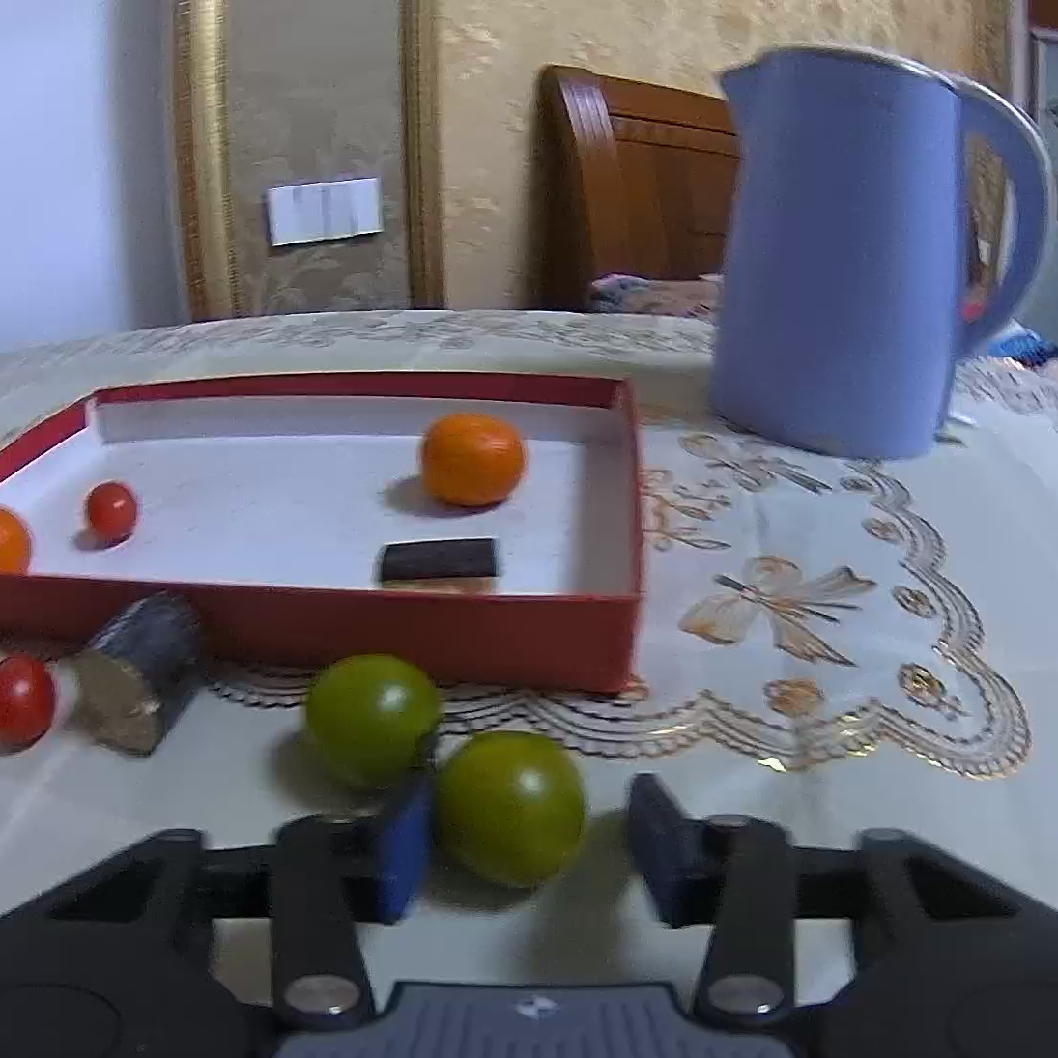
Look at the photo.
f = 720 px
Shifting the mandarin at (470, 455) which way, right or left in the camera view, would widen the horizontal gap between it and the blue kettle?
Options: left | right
left

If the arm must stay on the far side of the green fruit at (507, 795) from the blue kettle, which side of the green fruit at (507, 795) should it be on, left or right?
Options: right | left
left

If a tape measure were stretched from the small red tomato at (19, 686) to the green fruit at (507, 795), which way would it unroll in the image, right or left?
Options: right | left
right

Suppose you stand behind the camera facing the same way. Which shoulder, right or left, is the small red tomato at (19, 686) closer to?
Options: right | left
left

